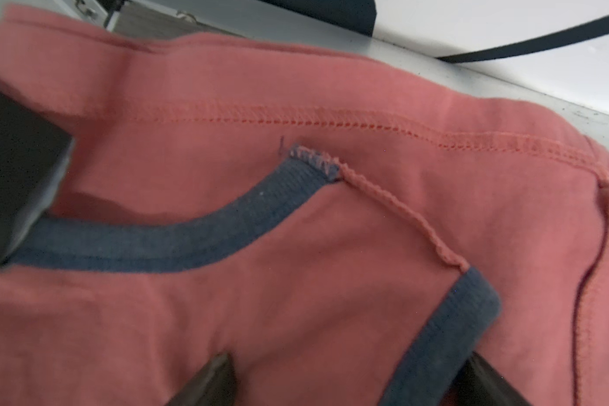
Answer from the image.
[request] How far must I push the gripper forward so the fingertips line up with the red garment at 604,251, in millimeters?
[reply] Approximately 26 millimeters.
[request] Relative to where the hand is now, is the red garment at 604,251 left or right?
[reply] From what I can see, right.
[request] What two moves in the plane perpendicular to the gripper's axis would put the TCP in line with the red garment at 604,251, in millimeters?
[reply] Move the gripper 98 millimeters to the right and 27 millimeters up.
